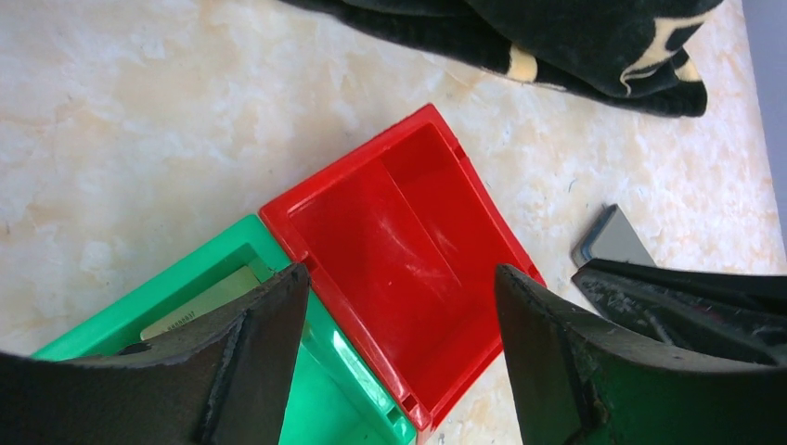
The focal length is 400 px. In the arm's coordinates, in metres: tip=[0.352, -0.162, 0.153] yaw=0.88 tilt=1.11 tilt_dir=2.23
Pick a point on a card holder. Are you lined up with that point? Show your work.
Card holder: pixel (612, 239)
Where the gripper would land if it went straight down: (317, 286)
Gap right in the image ≈ 0.281 m
Gap up in the image ≈ 0.049 m
Image right, in the arm's axes = (cos(yaw), sin(yaw)) = (cos(0.88), sin(0.88)) = (0.637, 0.771)
Image up, in the arm's axes = (-sin(yaw), cos(yaw)) = (-0.771, 0.637)
Move = gap right × image right + gap up × image up = 0.281 × (0.637, 0.771) + 0.049 × (-0.771, 0.637) = (0.141, 0.248) m
New position = tip + move = (0.352, -0.162) + (0.141, 0.248) = (0.493, 0.086) m
Length of the move = √(0.141² + 0.248²) = 0.285 m
Lined up (within 0.02 m)? 0.285 ≥ 0.02, so no
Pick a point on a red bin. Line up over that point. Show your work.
Red bin: pixel (399, 251)
Where the gripper would land if it went straight down: (317, 286)
Gap right in the image ≈ 0.059 m
Gap up in the image ≈ 0.027 m
Image right, in the arm's axes = (cos(yaw), sin(yaw)) = (cos(0.88), sin(0.88)) = (0.637, 0.771)
Image up, in the arm's axes = (-sin(yaw), cos(yaw)) = (-0.771, 0.637)
Move = gap right × image right + gap up × image up = 0.059 × (0.637, 0.771) + 0.027 × (-0.771, 0.637) = (0.017, 0.063) m
New position = tip + move = (0.352, -0.162) + (0.017, 0.063) = (0.369, -0.099) m
Length of the move = √(0.017² + 0.063²) = 0.065 m
Already lined up (within 0.02 m)? 0.065 ≥ 0.02, so no
